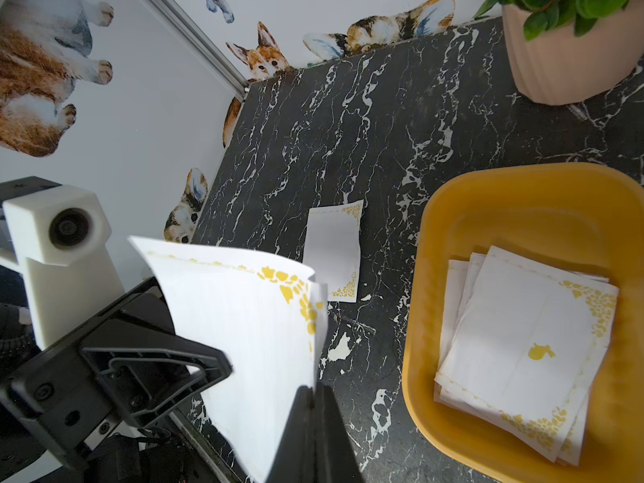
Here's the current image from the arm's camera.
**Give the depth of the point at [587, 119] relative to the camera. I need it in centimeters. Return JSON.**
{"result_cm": 29.6}

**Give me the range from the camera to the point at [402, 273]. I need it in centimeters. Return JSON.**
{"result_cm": 35.2}

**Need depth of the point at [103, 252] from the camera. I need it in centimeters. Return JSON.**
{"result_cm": 16.0}

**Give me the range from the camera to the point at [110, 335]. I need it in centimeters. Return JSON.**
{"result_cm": 14.2}

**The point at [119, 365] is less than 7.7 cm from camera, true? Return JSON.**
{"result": false}

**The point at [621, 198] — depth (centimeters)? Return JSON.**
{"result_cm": 22.5}

